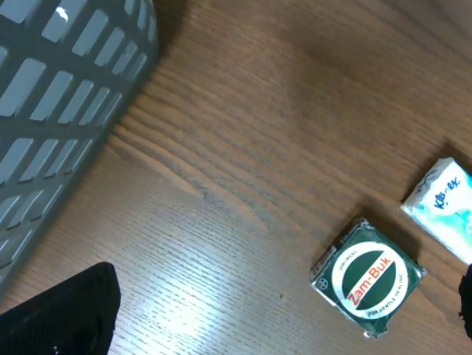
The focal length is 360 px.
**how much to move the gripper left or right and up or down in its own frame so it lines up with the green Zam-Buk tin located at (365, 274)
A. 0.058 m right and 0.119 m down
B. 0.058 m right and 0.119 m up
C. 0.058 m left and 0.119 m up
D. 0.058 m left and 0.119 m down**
A

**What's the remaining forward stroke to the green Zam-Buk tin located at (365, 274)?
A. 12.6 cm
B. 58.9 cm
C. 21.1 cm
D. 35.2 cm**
A

